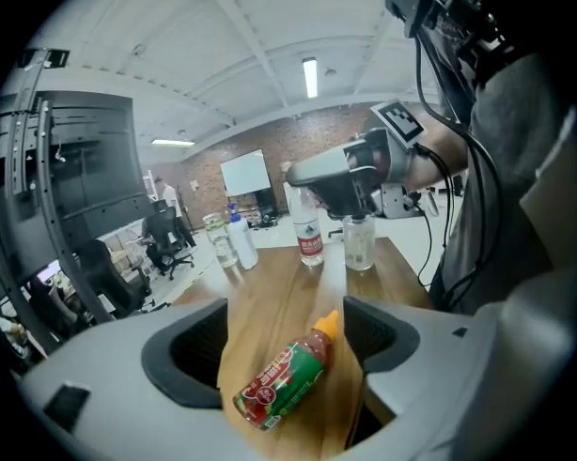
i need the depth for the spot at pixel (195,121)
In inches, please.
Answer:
Its depth is about 123.7 inches.
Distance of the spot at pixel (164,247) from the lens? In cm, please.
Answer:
Around 209.3 centimeters.
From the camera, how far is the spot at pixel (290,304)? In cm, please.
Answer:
Close to 28.1 centimeters.
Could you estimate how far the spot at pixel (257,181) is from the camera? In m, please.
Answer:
The spot at pixel (257,181) sits about 3.880 meters away.
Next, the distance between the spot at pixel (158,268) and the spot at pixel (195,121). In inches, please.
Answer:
That's roughly 164.6 inches.
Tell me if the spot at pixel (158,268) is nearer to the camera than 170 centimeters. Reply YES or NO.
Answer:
NO
